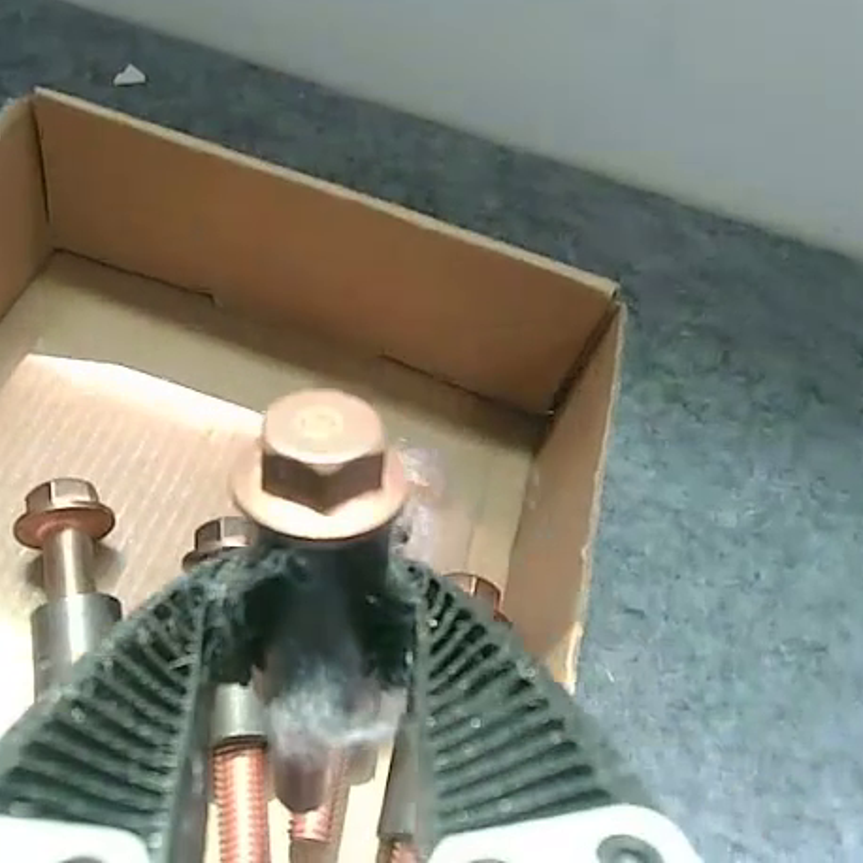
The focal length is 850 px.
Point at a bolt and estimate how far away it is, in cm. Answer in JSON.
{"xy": [65, 522], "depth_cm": 18.2}
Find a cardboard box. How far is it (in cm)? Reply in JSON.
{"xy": [93, 298], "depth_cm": 23.7}
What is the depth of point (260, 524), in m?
0.10
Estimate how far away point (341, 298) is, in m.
0.23
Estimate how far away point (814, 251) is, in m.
0.31
